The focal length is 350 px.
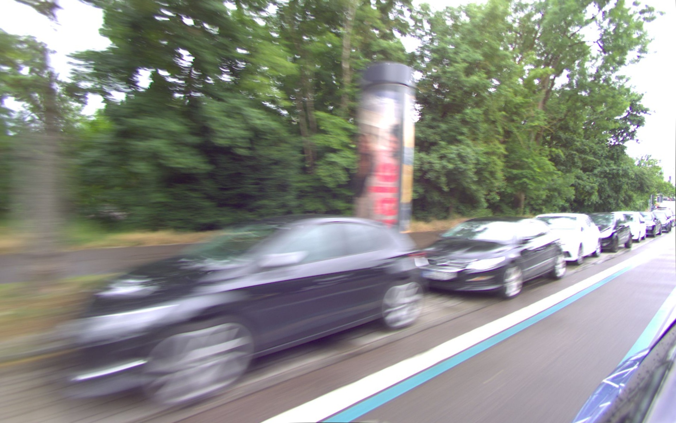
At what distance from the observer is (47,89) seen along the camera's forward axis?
4457 millimetres

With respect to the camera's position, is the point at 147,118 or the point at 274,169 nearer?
the point at 147,118

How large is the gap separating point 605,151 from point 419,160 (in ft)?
99.0

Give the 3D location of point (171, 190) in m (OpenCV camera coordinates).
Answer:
(-4.76, -0.48, 10.29)

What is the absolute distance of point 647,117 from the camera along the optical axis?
35.2 m

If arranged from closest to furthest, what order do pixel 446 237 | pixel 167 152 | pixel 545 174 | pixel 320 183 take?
pixel 446 237
pixel 167 152
pixel 320 183
pixel 545 174

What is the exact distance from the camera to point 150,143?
906cm

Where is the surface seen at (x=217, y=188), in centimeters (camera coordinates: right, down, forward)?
(-412, -65, 1243)

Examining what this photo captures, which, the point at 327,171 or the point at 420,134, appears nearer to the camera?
the point at 327,171

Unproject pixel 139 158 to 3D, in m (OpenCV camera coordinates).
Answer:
(-5.19, -1.26, 9.37)

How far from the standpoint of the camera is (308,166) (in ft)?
56.9

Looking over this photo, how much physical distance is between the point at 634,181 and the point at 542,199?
20143 mm

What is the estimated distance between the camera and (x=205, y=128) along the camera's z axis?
11.8 m

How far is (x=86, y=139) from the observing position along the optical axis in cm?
1339

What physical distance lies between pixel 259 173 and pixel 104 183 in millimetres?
7043

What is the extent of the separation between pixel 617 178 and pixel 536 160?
67.5 feet

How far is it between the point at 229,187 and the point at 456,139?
1232 centimetres

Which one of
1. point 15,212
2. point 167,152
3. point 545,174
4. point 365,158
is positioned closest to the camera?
point 365,158

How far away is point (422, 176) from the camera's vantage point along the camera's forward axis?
62.4 ft

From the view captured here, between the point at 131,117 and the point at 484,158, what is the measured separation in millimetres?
15985

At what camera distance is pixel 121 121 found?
999 cm

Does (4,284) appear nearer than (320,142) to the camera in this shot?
Yes

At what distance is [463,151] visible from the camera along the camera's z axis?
1581cm
